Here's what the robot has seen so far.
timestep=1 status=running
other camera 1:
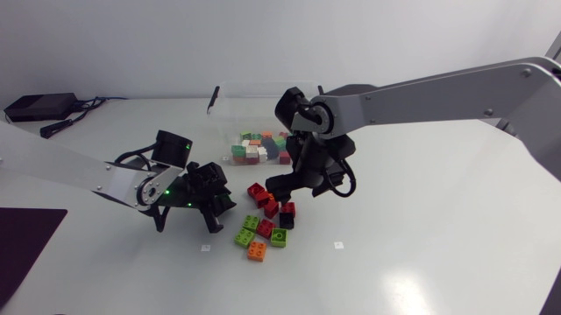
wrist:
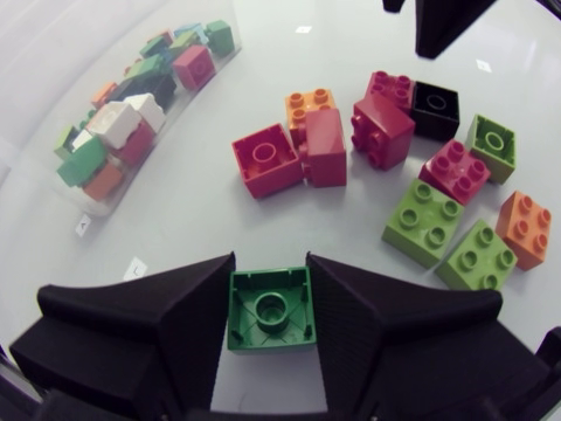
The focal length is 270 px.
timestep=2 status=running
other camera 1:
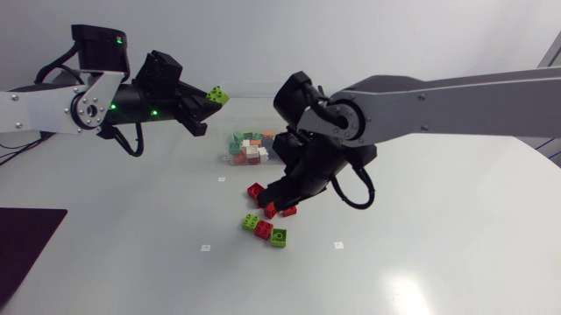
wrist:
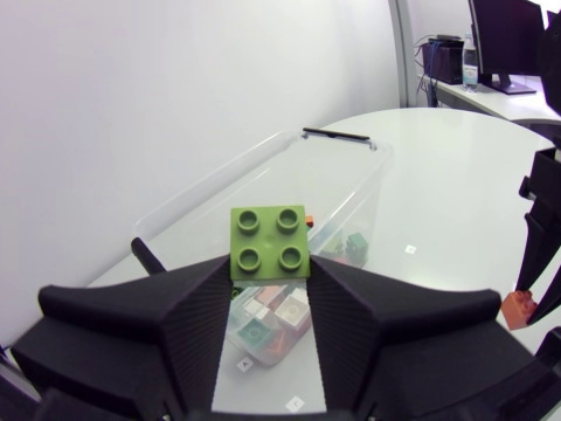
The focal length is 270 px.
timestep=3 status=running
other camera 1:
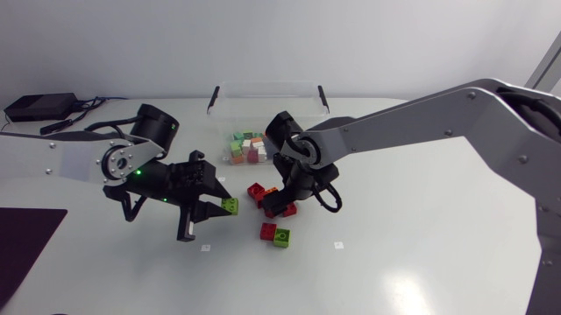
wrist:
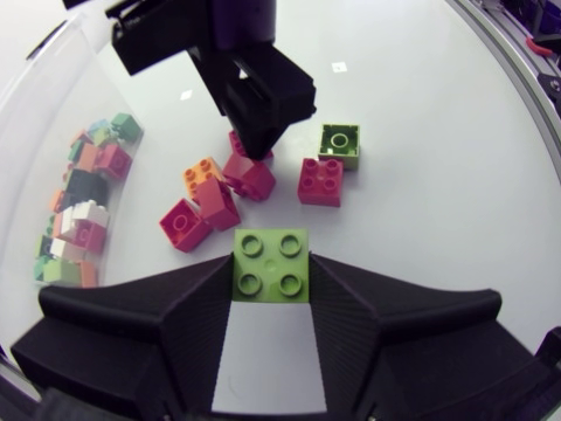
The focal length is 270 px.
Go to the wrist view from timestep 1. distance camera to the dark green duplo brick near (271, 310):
9.9 centimeters.
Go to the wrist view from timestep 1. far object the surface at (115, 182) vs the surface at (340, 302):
The surface at (115, 182).
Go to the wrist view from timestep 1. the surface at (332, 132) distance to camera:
12.9 centimeters.
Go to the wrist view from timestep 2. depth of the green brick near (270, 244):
10.3 centimeters.
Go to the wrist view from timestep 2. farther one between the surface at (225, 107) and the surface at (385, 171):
The surface at (225, 107).
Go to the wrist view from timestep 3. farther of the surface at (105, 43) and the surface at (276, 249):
The surface at (105, 43).
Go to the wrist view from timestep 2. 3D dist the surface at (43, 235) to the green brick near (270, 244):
53.3 centimeters.
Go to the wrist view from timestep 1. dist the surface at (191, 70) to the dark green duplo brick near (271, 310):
20.1 centimeters.
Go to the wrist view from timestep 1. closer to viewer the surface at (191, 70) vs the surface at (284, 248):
The surface at (284, 248).
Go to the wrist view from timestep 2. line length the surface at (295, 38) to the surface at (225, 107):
33.5 centimeters.
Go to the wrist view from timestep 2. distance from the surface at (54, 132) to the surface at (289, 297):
48.1 centimeters.
